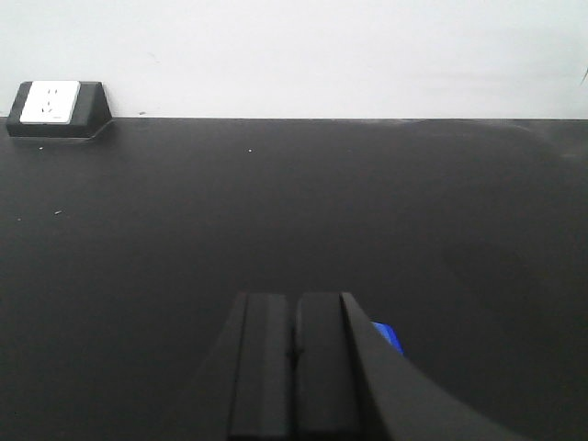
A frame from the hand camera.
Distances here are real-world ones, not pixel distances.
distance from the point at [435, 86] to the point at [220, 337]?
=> approx 29.7 inches
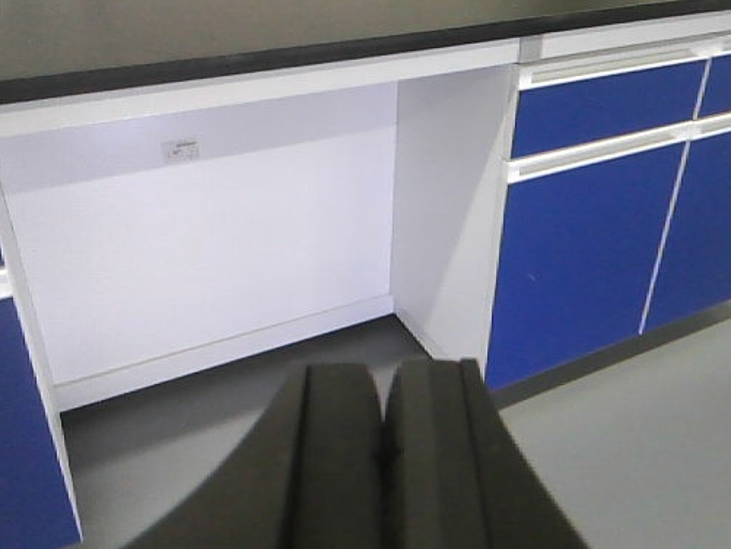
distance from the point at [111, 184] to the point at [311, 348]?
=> approx 22.0 inches
